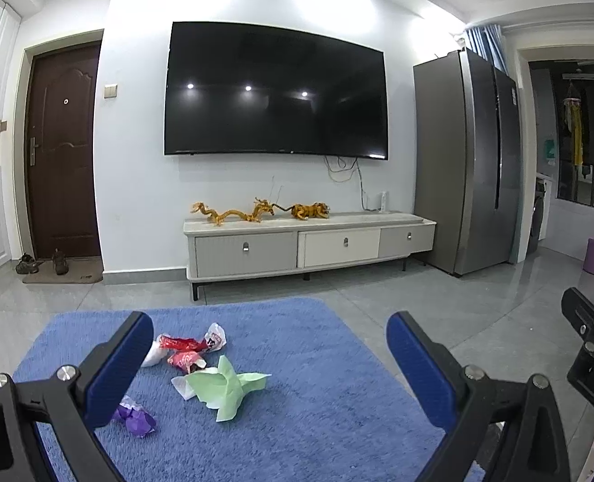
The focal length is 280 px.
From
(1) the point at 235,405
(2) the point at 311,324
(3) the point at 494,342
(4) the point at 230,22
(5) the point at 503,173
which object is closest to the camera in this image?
(1) the point at 235,405

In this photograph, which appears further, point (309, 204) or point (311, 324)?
point (309, 204)

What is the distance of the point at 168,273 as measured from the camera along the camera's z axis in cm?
162.0

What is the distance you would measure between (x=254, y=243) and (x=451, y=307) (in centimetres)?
122.2

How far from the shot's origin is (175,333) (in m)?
0.420

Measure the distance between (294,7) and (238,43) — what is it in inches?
22.86

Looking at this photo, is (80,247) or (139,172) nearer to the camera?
(139,172)

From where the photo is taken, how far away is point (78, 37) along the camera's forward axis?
4.040 ft

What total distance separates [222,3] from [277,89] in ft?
2.494

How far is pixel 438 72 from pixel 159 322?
2.358 metres

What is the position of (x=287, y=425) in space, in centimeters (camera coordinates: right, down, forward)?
(-0.6, 21.1, 26.8)

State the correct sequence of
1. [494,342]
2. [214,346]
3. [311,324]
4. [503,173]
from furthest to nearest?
[503,173] → [494,342] → [311,324] → [214,346]

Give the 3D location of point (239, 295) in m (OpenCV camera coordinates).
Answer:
(-0.327, 0.314, 1.562)

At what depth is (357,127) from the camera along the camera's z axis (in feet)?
5.849

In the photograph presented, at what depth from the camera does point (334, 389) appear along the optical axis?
32.9 cm

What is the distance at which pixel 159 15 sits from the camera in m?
1.162

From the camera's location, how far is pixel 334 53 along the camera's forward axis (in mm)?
1580

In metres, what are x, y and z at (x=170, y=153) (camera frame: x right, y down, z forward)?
(-0.705, -0.493, 1.392)

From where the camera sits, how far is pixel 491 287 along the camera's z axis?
65.18 inches

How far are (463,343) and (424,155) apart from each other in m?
1.528

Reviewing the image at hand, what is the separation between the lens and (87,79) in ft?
4.946

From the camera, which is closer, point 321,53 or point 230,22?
point 230,22

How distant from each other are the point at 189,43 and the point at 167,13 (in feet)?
1.117
